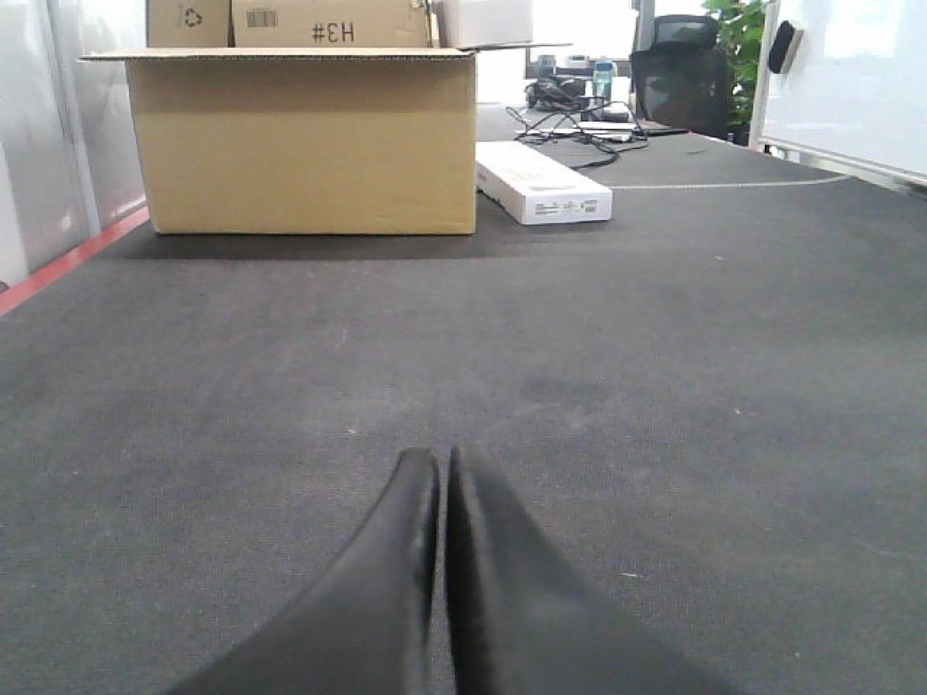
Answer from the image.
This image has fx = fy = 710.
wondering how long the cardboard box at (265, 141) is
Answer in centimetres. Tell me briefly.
44.0 centimeters, roughly.
